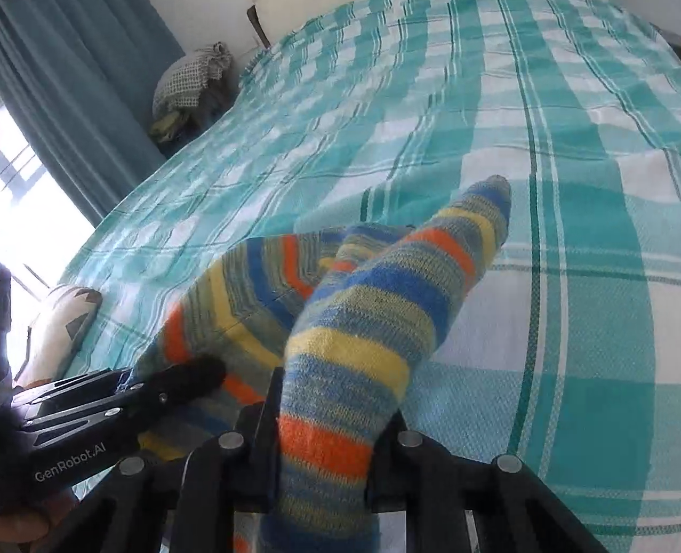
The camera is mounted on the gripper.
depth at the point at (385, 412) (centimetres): 8.2
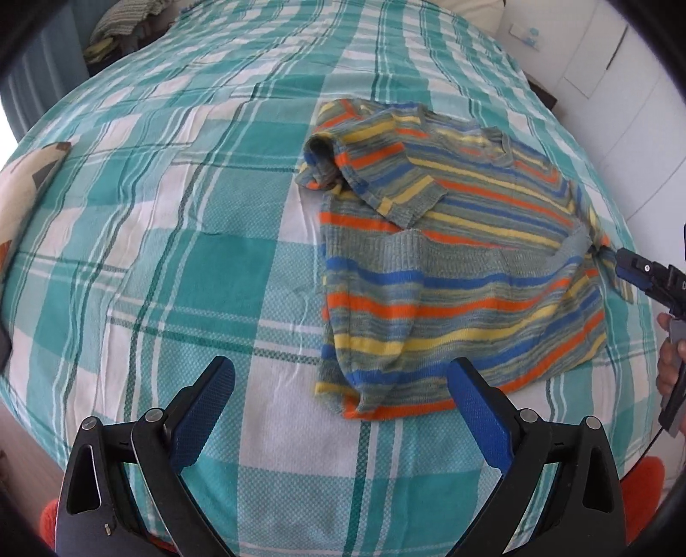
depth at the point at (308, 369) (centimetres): 16.7
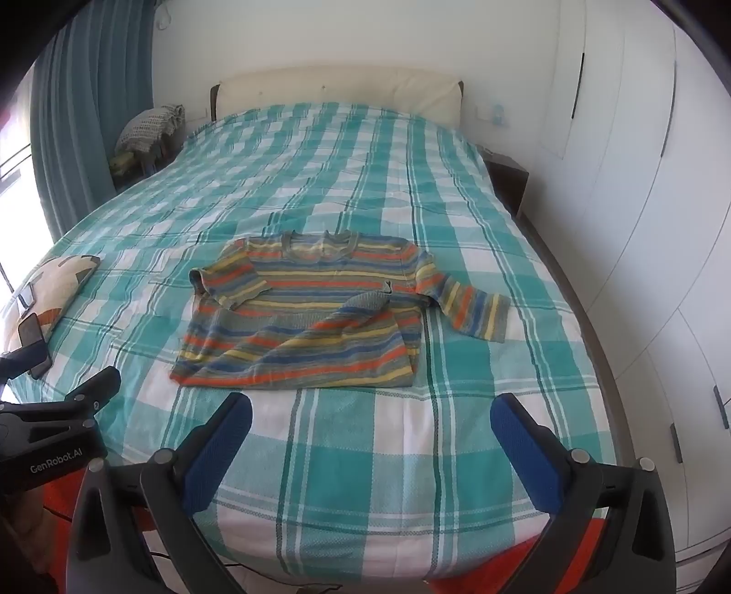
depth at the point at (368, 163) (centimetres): 103.0
